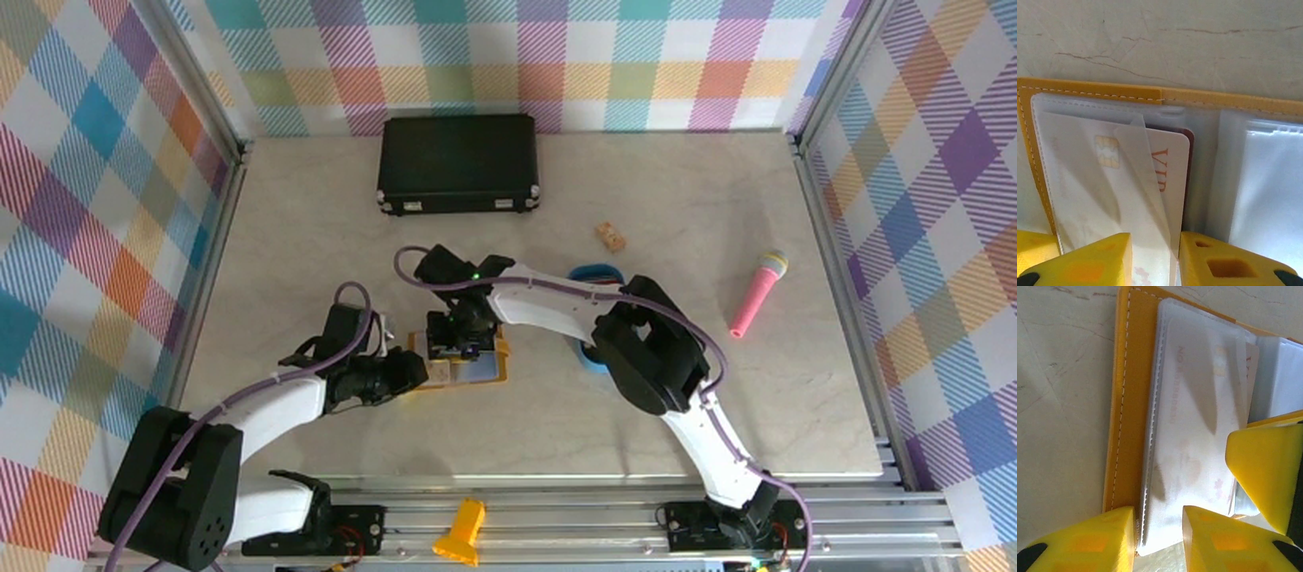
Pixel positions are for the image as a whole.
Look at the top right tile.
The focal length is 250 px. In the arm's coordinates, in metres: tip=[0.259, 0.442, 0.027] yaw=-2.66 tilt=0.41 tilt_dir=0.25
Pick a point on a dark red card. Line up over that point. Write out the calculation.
Dark red card: pixel (1189, 135)
Going straight down, the gripper lands at: (1155, 244)
Offset right in the image ≈ 0.010 m
Offset up in the image ≈ 0.043 m
Image right, in the arm's axes = (cos(yaw), sin(yaw)) = (cos(-2.66), sin(-2.66)) = (-0.886, -0.463)
Image up, in the arm's axes = (-sin(yaw), cos(yaw)) = (0.463, -0.886)
Move = offset right · image right + offset up · image up = 0.010 · (-0.886, -0.463) + 0.043 · (0.463, -0.886) = (0.011, -0.043) m
Goal = tip + move = (0.259, 0.442) + (0.011, -0.043) = (0.270, 0.399) m
Length of the move = √(0.011² + (-0.043)²) = 0.044 m
Lined up before the move (within 0.02 m)? 0.044 ≥ 0.02, so no
